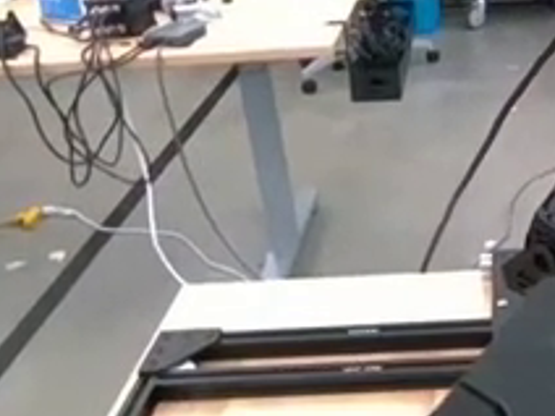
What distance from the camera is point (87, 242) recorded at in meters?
2.966

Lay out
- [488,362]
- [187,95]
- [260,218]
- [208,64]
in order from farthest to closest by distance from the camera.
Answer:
[187,95] → [260,218] → [208,64] → [488,362]

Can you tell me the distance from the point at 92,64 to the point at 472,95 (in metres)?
1.927

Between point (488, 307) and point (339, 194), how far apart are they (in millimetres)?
2129

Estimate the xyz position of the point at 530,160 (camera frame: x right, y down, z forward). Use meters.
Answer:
(0.907, -0.169, 2.974)

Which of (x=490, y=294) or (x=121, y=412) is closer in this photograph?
(x=121, y=412)

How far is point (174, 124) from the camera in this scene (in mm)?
3611

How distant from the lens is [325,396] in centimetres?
76.9

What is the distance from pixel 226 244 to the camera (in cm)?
277.0

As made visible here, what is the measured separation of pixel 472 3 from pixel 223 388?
4039 millimetres

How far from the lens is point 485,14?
14.740 feet

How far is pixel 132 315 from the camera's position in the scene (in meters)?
2.542

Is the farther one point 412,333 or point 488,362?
point 412,333

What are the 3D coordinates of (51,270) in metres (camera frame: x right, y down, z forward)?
(-0.657, 0.188, 2.850)

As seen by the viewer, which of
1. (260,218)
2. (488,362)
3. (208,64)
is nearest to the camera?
(488,362)

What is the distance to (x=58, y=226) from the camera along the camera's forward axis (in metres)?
3.093

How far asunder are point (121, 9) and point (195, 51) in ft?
0.879

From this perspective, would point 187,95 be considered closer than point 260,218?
No

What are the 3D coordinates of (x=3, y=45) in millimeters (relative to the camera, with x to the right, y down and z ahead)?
(-614, -382, 2193)

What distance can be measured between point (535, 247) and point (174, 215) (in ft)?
7.872

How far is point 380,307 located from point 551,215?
0.840 feet

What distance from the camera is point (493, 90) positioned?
140.43 inches

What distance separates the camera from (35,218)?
10.351ft
